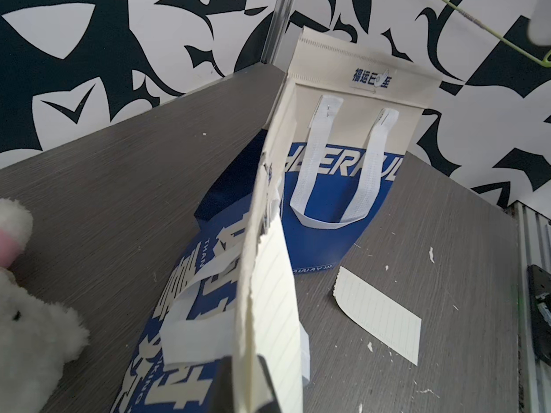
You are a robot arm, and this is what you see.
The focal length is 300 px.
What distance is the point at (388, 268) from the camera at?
49.9 cm

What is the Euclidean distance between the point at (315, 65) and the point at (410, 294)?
37.9 cm

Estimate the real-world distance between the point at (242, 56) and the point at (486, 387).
77.0 cm

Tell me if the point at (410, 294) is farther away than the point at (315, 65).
yes

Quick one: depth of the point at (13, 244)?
25.9 cm

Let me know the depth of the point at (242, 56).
76.4 cm

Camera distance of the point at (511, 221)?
72.6 cm

